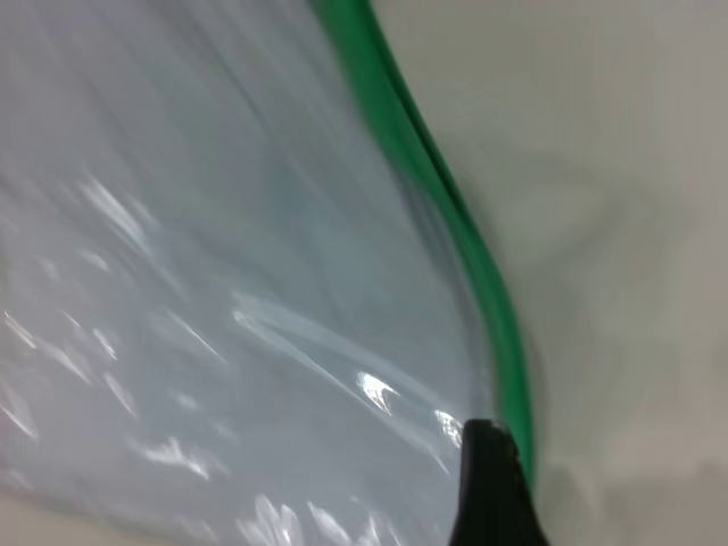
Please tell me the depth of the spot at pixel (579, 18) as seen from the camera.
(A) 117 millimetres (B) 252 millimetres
B
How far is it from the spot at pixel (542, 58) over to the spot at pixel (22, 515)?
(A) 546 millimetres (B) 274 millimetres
B
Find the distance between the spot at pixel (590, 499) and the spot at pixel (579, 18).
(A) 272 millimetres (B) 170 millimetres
B
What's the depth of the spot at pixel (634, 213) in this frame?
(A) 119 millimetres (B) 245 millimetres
B
